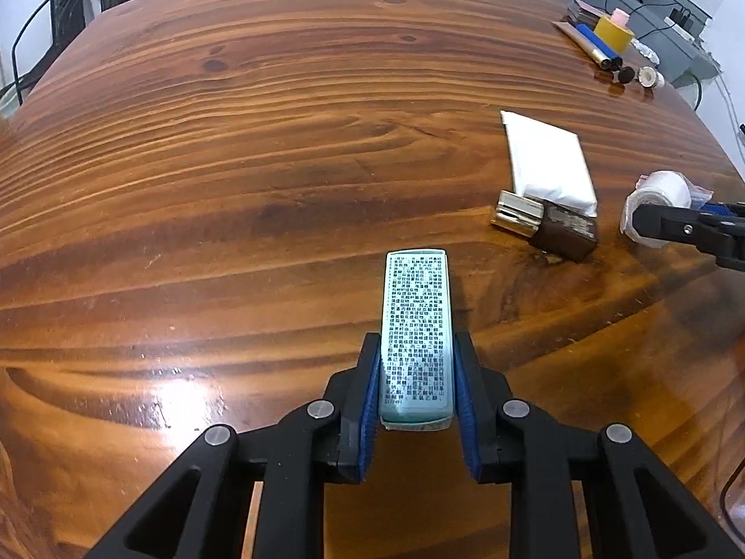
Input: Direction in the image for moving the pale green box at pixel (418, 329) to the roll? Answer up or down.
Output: Up
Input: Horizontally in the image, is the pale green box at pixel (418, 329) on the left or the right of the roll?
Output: Left
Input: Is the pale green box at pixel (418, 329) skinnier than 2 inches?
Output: Yep
